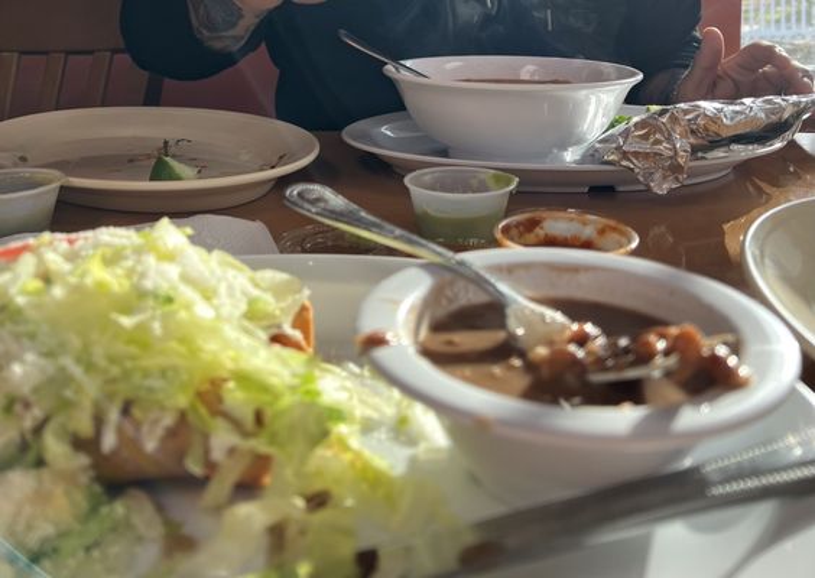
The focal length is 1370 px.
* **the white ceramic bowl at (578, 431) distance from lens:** 15.3 in
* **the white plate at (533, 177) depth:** 28.4 in
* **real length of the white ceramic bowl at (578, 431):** 5.1 in
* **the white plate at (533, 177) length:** 9.4 in
